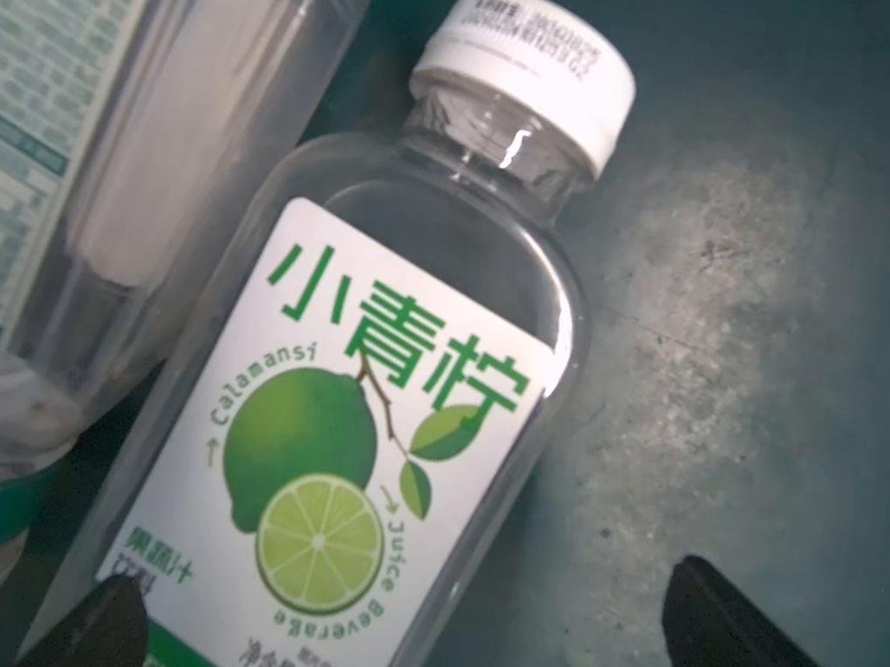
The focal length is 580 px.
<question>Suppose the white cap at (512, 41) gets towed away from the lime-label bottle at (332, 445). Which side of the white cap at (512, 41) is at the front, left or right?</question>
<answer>right</answer>
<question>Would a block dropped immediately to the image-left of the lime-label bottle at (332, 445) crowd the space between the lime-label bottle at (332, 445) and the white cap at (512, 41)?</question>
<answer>no</answer>
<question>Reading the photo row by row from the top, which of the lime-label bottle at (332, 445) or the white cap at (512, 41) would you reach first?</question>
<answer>the white cap</answer>
